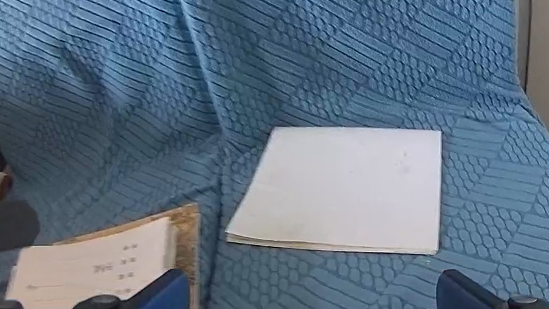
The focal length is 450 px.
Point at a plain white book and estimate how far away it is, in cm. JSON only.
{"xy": [328, 188], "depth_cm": 45.0}
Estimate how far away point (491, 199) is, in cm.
40.8
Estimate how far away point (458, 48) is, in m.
0.440
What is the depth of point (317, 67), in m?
0.428
